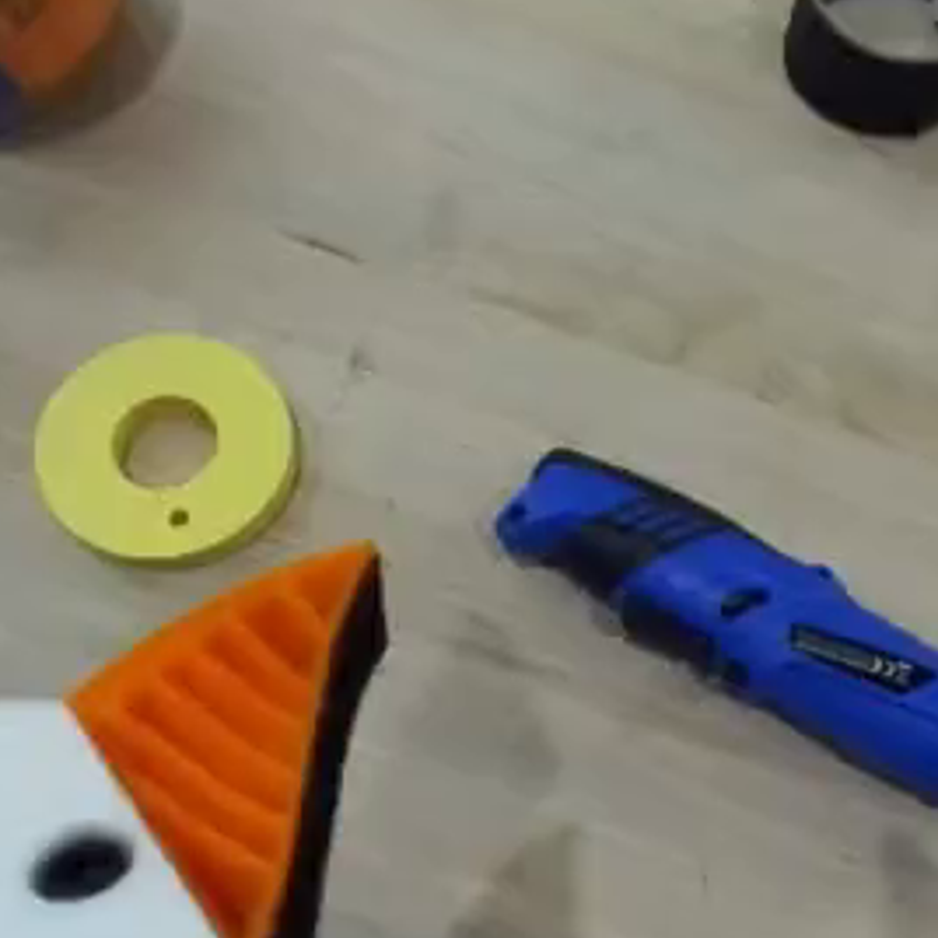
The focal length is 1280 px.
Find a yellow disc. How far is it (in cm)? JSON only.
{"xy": [141, 523], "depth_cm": 44.8}
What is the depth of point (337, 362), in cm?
49.5
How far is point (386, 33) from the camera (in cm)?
55.4
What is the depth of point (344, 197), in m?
0.52
